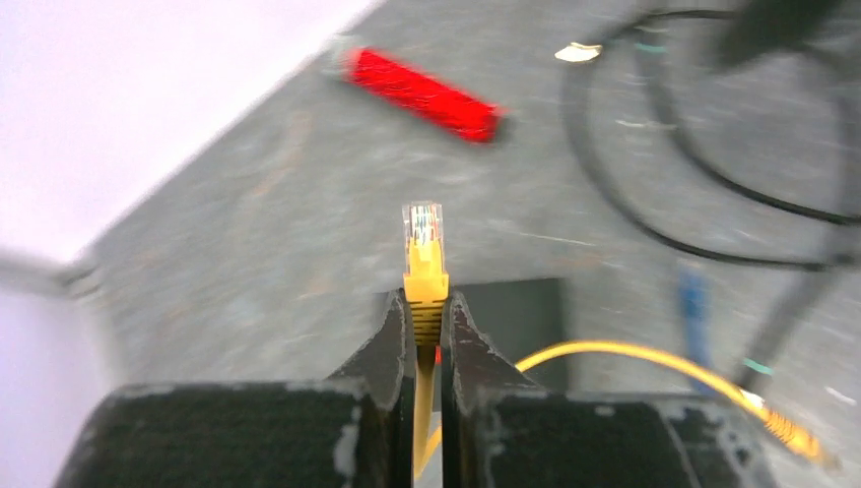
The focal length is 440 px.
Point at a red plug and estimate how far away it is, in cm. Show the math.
Position in the image: (362, 66)
Edge pixels: (407, 109), (424, 74)
Apparent size = sqrt((424 - 407)^2 + (109 - 74)^2) = 39 px
True size: about 3.7 cm
Distance from the camera = focal length * true size / apparent size = 440 * 3.7 / 39 = 41.7 cm
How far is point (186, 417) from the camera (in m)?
0.032
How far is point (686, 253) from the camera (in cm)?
33.9
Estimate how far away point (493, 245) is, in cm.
39.0
